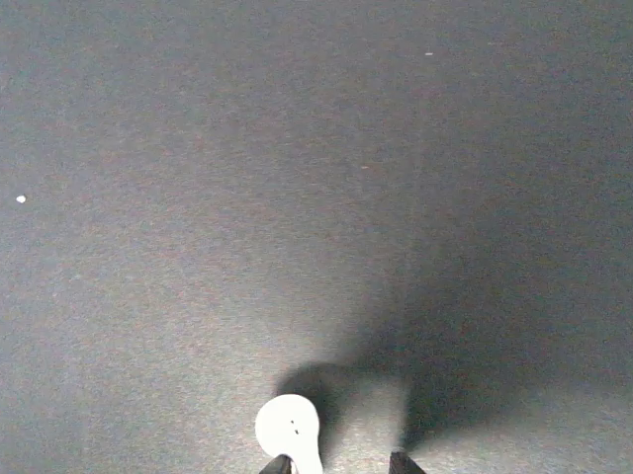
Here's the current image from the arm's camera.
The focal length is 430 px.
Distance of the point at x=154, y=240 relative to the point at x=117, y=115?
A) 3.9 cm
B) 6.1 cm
A)
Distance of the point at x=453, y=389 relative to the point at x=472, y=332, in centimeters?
1.6 cm
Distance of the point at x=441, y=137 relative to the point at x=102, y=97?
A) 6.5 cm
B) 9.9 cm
B)
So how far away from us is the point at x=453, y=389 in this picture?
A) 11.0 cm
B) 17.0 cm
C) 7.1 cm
A)
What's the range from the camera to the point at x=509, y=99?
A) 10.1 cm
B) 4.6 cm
A)
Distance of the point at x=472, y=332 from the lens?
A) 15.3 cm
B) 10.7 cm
B)
